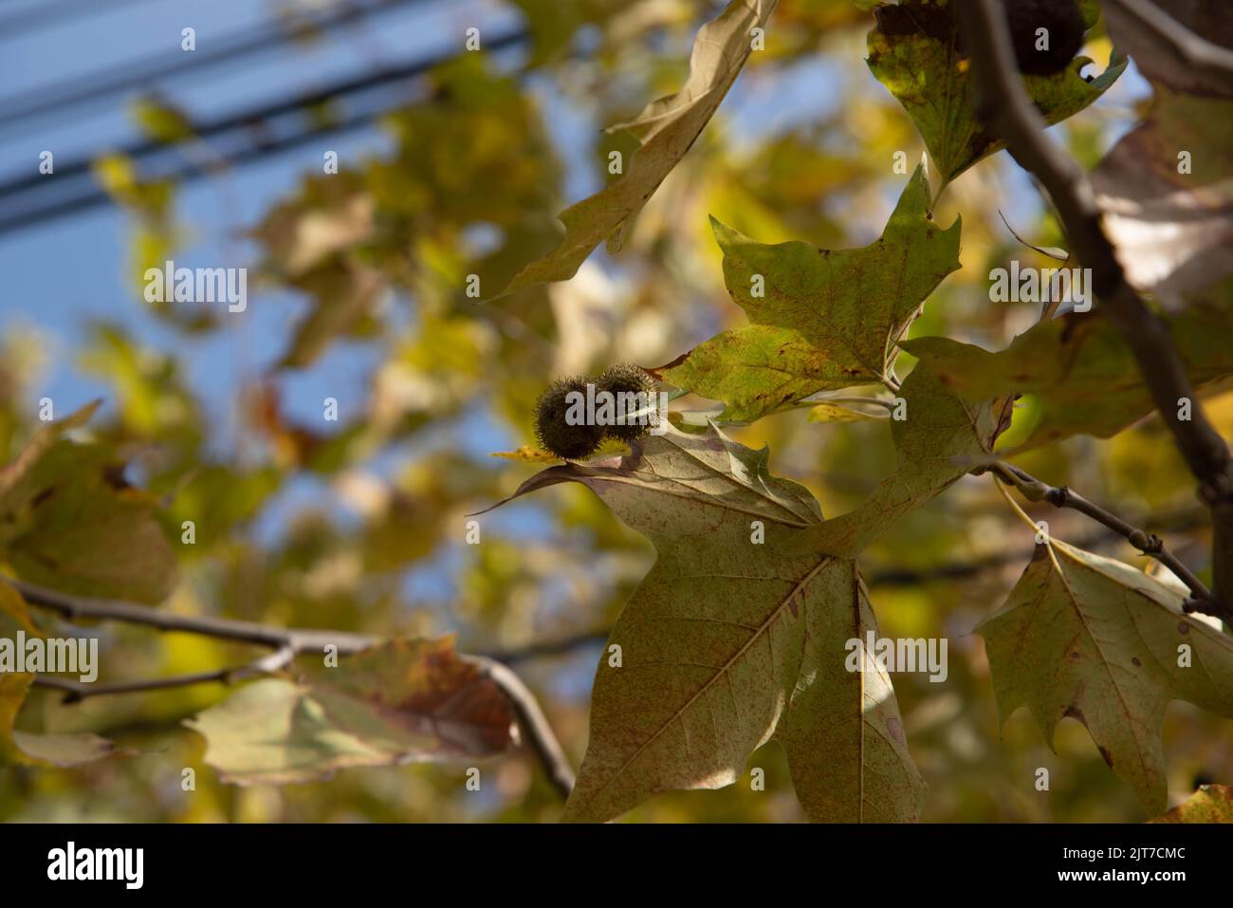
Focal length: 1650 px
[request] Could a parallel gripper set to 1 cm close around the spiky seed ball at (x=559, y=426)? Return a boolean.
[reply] False
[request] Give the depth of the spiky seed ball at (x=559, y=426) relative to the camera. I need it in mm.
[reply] 524 mm.
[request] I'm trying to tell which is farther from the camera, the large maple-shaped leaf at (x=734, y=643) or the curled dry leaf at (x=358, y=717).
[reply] The curled dry leaf.
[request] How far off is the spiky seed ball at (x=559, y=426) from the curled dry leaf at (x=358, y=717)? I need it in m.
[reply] 0.218 m.
